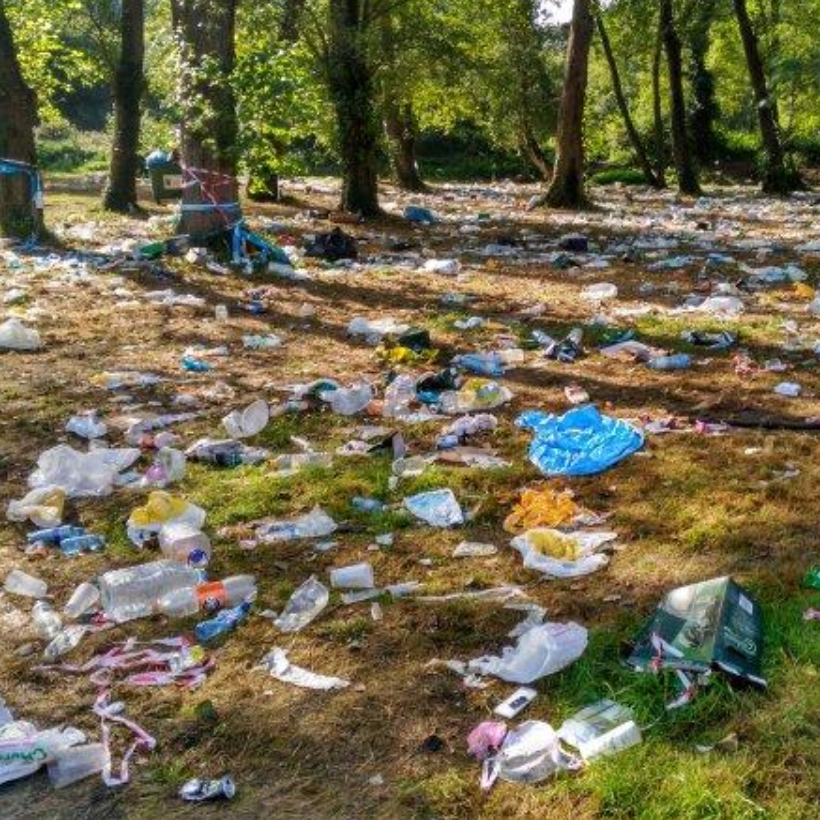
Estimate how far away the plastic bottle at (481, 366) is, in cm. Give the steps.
Endpoints: (451, 364), (505, 364)
Actual size ≈ 32.0 cm
Size in pixels = 505 − 451 = 54 px
Focal length ≈ 970 px
Depth = focal length × actual size / size in pixels = 970 × 32.0 / 54 = 574.8 cm
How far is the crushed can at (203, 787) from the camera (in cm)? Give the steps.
Endpoints: (178, 792), (236, 788)
Actual size ≈ 13.5 cm
Size in pixels = √((236 − 178)² + (792 − 788)²) = 58 px
Depth = focal length × actual size / size in pixels = 970 × 13.5 / 58 = 225.8 cm
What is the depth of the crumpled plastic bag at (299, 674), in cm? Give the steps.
Endpoints: (265, 655), (339, 690)
Actual size ≈ 22.6 cm
Size in pixels = √((339 − 265)² + (690 − 655)²) = 82 px
Depth = focal length × actual size / size in pixels = 970 × 22.6 / 82 = 267.3 cm
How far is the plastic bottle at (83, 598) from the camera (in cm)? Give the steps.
Endpoints: (93, 582), (70, 618)
Actual size ≈ 13.5 cm
Size in pixels = √((93 − 70)² + (618 − 582)²) = 43 px
Depth = focal length × actual size / size in pixels = 970 × 13.5 / 43 = 304.5 cm
